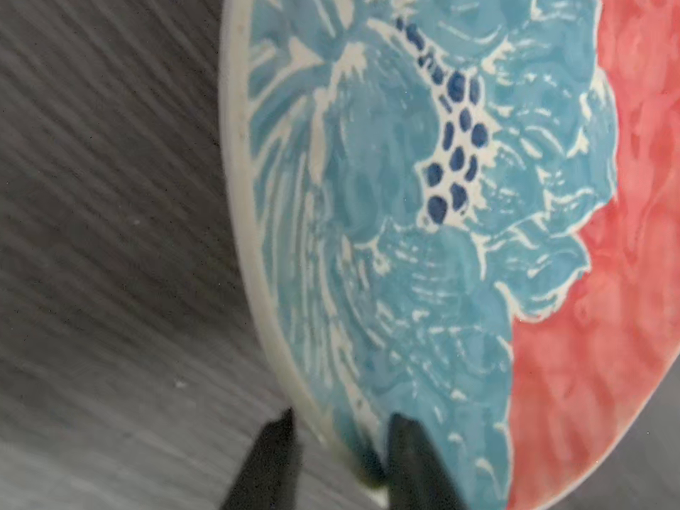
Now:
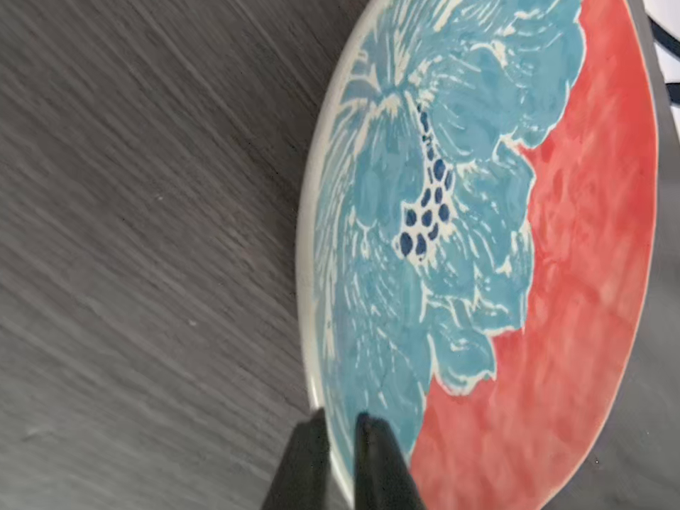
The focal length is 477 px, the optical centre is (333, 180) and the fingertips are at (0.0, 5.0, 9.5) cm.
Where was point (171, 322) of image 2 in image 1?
[152, 386]
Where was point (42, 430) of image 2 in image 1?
out of view
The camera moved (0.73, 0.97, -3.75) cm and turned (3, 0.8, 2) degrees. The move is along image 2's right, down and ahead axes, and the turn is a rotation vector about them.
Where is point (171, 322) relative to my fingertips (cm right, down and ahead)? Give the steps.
Match in image 1: (152, 386)
Lens distortion: small
Without the rotation = (152, 386) rotated by (-3, -0.8, -2) degrees = (148, 424)
Disparity in y = 424 − 322 = 102 px
Pixels from centre = 424 − 180 = 244 px
Depth = (focal length × move down − pixels from centre × move ahead) / disparity = (477 × 0.97 − 244 × (-3.75)) / 102 = (462.69 − (-915)) / 102 = 1377.69 / 102 = 13.5 cm
Right of the camera ≈ -4.6 cm
Down from the camera ≈ 3.8 cm
From the fingertips = (right, down, depth) − fingertips = (-4.6, 3.8, 13.5) − (0.0, 5.0, 9.5) = (-4.6, -1.2, 4.0) cm
Between the fingers? no
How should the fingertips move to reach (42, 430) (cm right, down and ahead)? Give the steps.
Match in image 1: out of view, so can't triangulate
Depth by eye ≈ 12.0 cm
Right of the camera ≈ -7.3 cm
Down from the camera ≈ 5.9 cm
From the fingertips = (right, down, depth) − fingertips = (-7.3, 5.9, 12.0) − (0.0, 5.0, 9.5) = (-7.3, 0.9, 2.5) cm
Between the fingers? no
